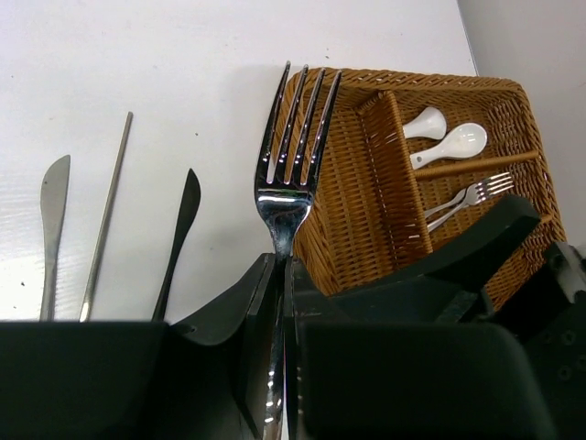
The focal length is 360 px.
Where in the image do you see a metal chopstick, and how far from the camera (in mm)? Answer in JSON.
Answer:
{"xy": [108, 210], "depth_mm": 264}

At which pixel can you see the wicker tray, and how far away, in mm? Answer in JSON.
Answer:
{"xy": [357, 211], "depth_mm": 376}

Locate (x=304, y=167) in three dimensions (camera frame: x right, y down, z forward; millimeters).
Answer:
(5, -25, 161)

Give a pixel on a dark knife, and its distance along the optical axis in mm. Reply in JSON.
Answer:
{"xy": [179, 233], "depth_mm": 288}

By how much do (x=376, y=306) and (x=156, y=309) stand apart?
173 mm

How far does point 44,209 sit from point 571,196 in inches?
26.25

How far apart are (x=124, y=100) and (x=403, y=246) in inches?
11.39

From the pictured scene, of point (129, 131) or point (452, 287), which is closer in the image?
point (452, 287)

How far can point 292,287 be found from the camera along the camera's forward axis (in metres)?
0.105

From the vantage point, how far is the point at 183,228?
29.0cm

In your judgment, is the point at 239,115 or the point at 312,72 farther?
the point at 239,115

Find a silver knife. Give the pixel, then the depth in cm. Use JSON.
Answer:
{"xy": [52, 228], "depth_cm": 24.5}

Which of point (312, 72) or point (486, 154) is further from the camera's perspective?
point (486, 154)

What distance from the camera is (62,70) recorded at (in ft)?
0.863

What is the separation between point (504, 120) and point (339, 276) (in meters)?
0.351

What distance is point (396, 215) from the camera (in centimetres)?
37.1

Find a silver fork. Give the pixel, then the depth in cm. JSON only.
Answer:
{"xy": [283, 200], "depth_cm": 14.6}

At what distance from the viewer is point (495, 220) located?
0.166 metres

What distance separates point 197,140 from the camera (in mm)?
307

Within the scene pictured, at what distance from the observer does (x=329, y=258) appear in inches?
11.20

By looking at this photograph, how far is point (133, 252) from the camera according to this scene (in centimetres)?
26.9

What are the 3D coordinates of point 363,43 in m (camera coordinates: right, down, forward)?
(0.085, -0.216, 0.431)
